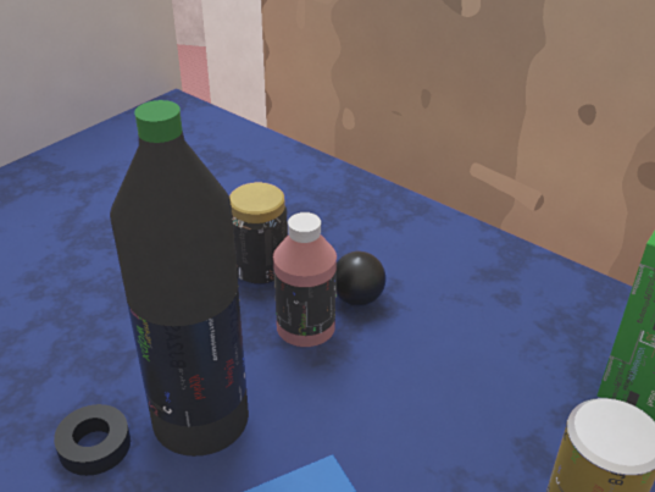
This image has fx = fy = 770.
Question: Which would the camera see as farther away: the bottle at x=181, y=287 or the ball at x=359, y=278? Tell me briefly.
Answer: It would be the ball.

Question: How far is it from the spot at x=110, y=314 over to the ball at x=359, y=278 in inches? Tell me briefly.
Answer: 10.5 inches or so.

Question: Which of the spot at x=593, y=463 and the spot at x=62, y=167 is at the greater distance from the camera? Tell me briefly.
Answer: The spot at x=62, y=167, it's more distant.

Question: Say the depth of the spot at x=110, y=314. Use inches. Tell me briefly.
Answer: It's about 31.9 inches away.

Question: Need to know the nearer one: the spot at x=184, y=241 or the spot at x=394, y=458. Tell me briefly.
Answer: The spot at x=184, y=241 is nearer.

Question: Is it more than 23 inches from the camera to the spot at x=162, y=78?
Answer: Yes.

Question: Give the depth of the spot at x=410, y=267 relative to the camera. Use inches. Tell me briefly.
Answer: Close to 34.5 inches.

